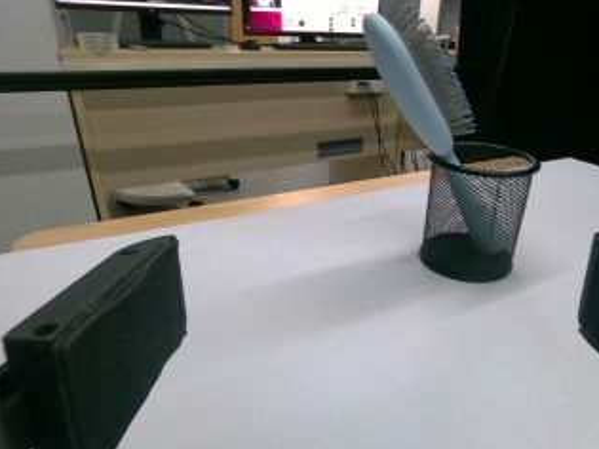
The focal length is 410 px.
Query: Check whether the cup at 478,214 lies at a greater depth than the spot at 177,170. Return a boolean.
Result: False
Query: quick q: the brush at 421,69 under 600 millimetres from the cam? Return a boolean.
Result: True
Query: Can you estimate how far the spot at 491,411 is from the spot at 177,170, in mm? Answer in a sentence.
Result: The actual distance between the spot at 177,170 and the spot at 491,411 is close to 1397 millimetres.
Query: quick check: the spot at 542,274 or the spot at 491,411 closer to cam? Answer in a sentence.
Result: Comparing the spot at 542,274 with the spot at 491,411, the nearer to the camera is the spot at 491,411.
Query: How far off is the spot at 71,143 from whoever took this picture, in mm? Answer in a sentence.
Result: The distance from the camera to the spot at 71,143 is 1287 millimetres.
